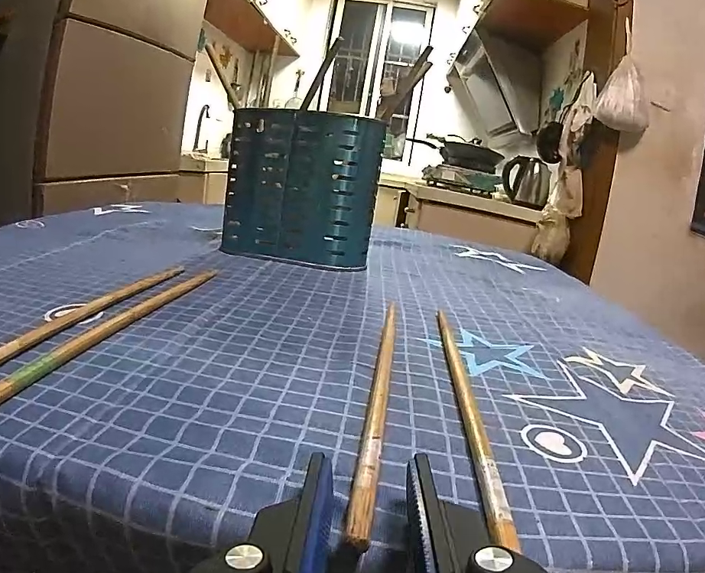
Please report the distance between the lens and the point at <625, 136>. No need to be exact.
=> roughly 1.27 metres
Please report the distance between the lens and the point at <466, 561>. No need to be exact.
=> roughly 0.08 metres
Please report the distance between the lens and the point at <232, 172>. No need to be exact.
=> roughly 0.43 metres
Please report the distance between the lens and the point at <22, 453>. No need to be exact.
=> roughly 0.11 metres
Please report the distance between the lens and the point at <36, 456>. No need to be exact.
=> roughly 0.11 metres
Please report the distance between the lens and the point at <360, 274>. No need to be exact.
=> roughly 0.43 metres
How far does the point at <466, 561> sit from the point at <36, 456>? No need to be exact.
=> roughly 0.13 metres
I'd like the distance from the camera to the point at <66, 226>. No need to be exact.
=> roughly 0.51 metres
